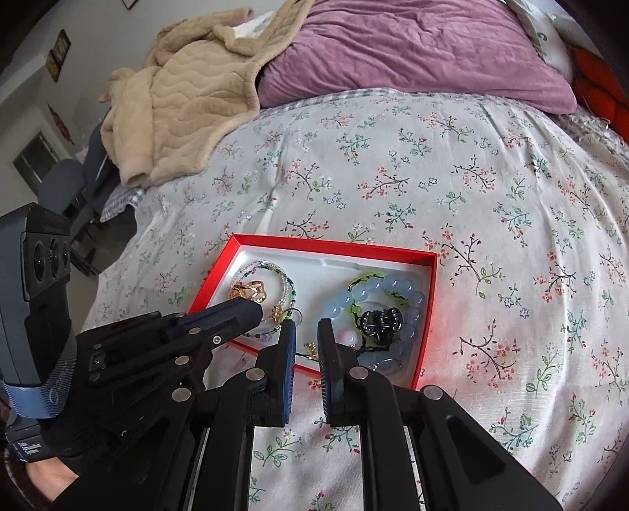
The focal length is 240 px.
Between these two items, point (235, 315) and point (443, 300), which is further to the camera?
point (443, 300)

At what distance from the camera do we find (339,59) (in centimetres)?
39.3

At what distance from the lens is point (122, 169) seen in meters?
0.531

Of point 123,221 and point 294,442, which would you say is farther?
point 123,221

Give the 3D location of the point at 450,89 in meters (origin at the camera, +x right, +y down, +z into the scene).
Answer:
(0.293, -0.360, 0.330)

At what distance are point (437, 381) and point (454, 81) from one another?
0.529 m

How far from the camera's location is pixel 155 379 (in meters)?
0.077

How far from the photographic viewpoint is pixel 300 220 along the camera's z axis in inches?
11.01

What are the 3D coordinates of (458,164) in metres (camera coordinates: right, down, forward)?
(0.181, -0.121, 0.230)

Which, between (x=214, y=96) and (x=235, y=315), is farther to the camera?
(x=214, y=96)

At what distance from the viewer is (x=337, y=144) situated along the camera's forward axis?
303 mm

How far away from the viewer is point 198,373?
91 millimetres

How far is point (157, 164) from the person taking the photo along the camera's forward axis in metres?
0.564

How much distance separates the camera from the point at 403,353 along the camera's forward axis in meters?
0.129

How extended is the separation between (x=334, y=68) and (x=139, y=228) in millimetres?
708

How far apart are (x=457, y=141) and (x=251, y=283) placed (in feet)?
0.969

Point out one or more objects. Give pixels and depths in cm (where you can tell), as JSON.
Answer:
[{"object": "small gold earring", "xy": [312, 348]}, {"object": "beige blanket", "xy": [188, 98]}, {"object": "red jewelry box", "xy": [427, 315], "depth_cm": 12.8}, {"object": "pale blue bead bracelet", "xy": [354, 292]}, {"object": "grey chair", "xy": [59, 185]}, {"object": "purple pillow", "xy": [413, 50]}]

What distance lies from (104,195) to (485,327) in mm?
1499
